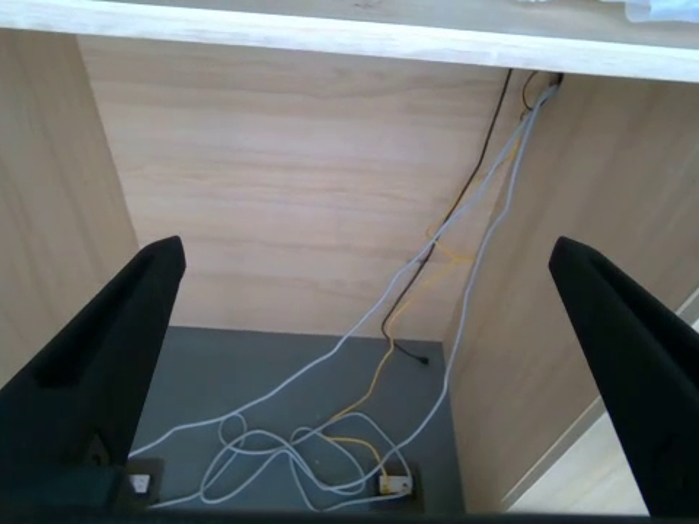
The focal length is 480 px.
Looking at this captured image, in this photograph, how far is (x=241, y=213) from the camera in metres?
1.00

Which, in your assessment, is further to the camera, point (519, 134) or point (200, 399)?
point (200, 399)

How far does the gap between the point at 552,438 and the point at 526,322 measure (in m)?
0.18

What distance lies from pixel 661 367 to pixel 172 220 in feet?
3.35

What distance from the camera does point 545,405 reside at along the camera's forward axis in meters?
0.73

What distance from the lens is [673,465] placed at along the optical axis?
8.6 cm

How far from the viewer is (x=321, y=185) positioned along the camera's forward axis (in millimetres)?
952

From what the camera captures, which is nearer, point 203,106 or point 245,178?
point 203,106

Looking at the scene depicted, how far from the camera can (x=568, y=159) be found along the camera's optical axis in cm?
71.9

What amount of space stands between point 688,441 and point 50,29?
13.07 inches

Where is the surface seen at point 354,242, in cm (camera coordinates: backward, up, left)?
(-104.6, 3.9, -1.1)

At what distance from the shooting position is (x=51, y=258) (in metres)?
0.74

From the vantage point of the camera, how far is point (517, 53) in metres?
0.28

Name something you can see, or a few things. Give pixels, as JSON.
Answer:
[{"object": "counter", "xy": [307, 22]}]

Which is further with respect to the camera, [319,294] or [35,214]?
[319,294]

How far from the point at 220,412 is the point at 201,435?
6.3cm

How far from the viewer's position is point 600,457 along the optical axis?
67.5cm

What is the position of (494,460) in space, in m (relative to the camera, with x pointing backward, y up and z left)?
(-0.898, -0.363, -0.263)
